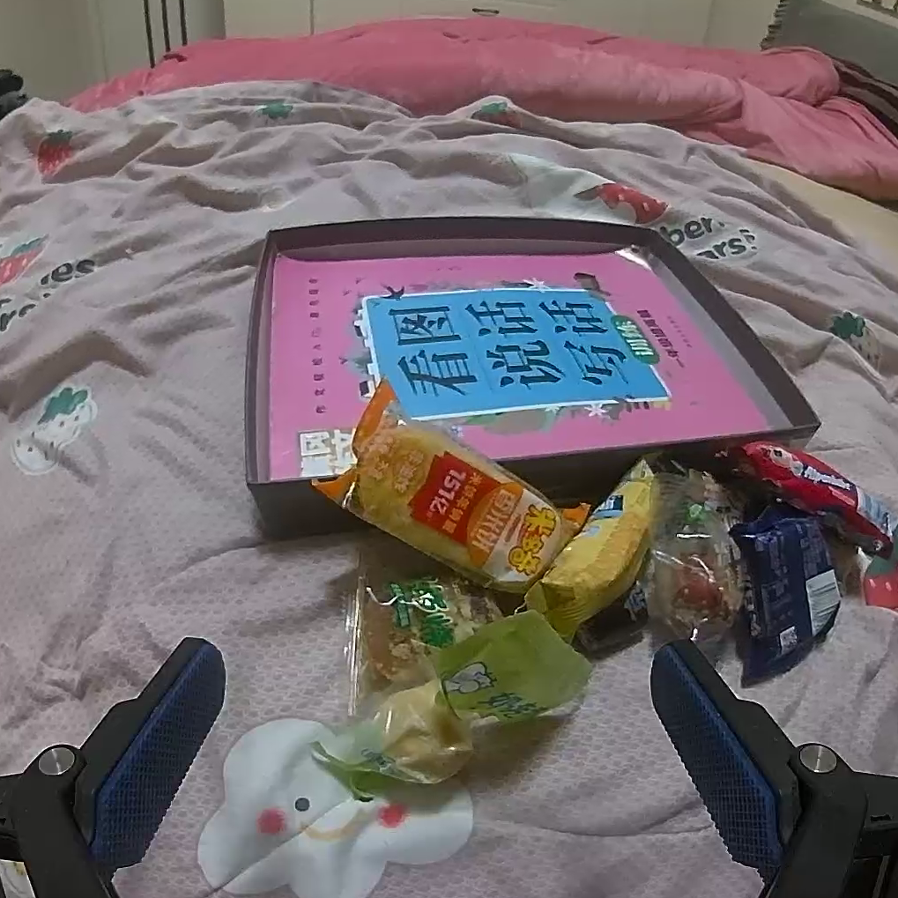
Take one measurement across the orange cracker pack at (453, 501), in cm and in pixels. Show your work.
Physical size ≈ 8.4 cm
Edges: (353, 437), (549, 563)
Size in the image = √((549 - 353)² + (563 - 437)²) = 233 px
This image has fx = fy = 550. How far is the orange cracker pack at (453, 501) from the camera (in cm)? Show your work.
Distance from the camera = focal length × physical size / size in the image = 550 × 8.4 / 233 = 19.8 cm
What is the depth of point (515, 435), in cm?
26.9
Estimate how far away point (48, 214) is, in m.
0.39
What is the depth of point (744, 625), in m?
0.21
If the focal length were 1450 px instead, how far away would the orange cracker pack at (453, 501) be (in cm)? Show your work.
Distance from the camera = focal length × physical size / size in the image = 1450 × 8.4 / 233 = 52.3 cm
